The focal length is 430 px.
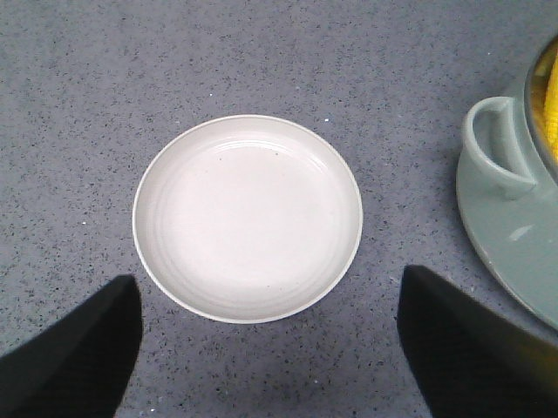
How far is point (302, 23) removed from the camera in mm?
518

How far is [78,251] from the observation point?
14.82 inches

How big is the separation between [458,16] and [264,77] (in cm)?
25.4

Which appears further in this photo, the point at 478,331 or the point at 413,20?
the point at 413,20

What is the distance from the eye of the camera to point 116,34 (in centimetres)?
50.3

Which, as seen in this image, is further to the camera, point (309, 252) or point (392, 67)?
point (392, 67)

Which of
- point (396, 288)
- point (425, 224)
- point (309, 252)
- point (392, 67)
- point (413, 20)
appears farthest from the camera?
point (413, 20)

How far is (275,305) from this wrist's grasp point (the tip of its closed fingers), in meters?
0.228

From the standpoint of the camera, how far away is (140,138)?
43.4cm

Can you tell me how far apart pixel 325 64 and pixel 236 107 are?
116 mm

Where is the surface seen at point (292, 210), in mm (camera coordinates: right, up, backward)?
(21, -17, -389)

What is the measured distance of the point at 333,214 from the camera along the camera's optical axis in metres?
0.383

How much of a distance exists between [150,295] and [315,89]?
0.886 ft

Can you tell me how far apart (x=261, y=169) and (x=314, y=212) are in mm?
66

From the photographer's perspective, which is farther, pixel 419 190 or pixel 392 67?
pixel 392 67

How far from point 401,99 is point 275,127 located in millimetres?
148

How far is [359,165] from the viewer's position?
1.392 feet

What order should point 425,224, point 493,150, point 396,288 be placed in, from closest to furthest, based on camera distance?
point 493,150 < point 396,288 < point 425,224

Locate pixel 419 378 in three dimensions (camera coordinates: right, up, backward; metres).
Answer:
(0.035, -0.043, -0.101)

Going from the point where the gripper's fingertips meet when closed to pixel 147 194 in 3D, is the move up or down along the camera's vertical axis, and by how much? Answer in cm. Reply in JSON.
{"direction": "up", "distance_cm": 2.7}

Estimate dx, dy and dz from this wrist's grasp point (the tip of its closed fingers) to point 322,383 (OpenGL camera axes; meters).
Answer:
(0.039, -0.115, -0.208)

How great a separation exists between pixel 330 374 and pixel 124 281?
0.265 metres

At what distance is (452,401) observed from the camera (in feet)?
0.280

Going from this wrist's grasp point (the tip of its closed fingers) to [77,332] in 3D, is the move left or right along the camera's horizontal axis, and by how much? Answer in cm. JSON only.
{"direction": "left", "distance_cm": 3.8}

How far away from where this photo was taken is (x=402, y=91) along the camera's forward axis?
18.54 inches

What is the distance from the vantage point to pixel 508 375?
7.2 centimetres

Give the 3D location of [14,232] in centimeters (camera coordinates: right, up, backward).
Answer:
(-22.2, -3.6, -38.3)
